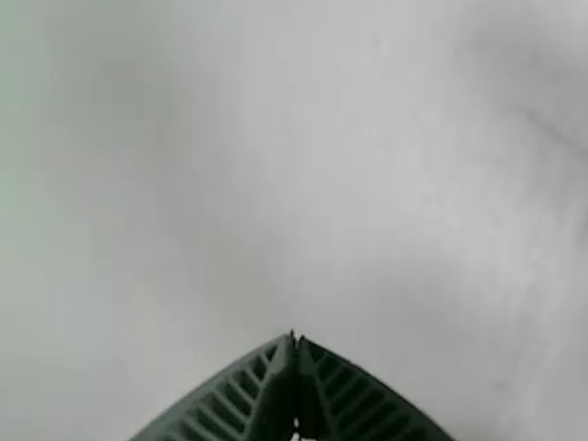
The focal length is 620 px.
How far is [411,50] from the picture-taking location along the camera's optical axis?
0.279m

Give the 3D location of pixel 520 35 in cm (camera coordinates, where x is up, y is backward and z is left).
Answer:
(7.9, -26.5, -9.7)

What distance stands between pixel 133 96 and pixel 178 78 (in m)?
0.025

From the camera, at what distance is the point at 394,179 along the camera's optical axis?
11.04 inches

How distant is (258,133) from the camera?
300mm

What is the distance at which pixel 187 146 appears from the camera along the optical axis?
311mm

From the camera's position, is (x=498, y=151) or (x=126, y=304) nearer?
(x=498, y=151)

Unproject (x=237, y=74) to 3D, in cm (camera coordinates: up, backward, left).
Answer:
(7.0, -30.3, 2.7)

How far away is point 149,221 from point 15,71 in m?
0.109

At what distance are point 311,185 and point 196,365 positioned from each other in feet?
0.345

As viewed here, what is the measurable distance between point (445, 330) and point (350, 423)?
180mm

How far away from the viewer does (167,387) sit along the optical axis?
0.313 meters

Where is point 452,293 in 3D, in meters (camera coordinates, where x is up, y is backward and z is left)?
(-0.032, -0.272, -0.070)

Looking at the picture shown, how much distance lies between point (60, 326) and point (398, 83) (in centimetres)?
21.0

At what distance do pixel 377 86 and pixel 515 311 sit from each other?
11.7cm

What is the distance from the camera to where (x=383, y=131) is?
28.2 centimetres

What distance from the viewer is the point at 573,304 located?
10.13 inches

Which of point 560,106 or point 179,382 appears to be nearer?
point 560,106

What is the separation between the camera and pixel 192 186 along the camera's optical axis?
1.017 ft

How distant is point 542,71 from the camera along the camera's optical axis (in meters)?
0.262
